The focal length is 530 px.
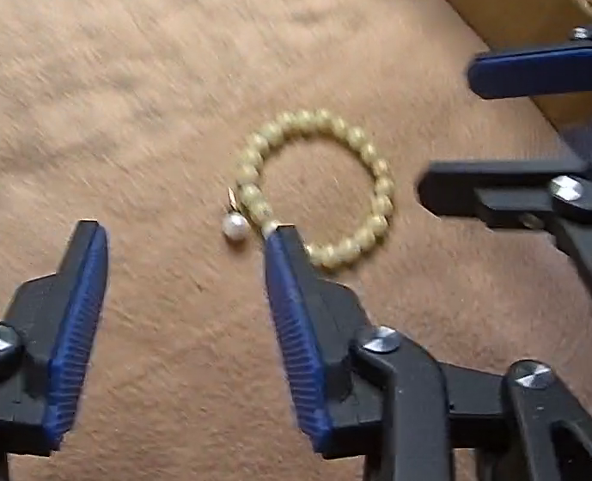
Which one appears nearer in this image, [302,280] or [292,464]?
[302,280]

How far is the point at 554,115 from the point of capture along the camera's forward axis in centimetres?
24.2

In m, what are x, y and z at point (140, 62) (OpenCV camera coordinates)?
(-0.060, -0.069, 0.191)

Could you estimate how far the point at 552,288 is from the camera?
21.8 centimetres

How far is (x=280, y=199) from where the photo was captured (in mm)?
191

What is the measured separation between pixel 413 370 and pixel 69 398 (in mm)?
55

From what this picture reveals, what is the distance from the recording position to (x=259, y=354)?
17.3cm

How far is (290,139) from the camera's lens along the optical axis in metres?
0.200

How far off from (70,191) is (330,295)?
0.109 meters

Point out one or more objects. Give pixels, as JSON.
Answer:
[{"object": "pale yellow bead bracelet", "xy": [318, 189]}]

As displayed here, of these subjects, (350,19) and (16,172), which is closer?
(16,172)

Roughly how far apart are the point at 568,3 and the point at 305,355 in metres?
0.191

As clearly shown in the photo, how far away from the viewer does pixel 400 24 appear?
0.236 meters

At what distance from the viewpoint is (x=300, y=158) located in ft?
0.652

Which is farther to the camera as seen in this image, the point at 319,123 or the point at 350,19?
the point at 350,19

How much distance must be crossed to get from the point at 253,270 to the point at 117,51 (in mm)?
100

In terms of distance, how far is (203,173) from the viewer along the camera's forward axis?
0.185m

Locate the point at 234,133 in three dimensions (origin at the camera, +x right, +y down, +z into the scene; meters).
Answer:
(-0.023, -0.040, 0.194)
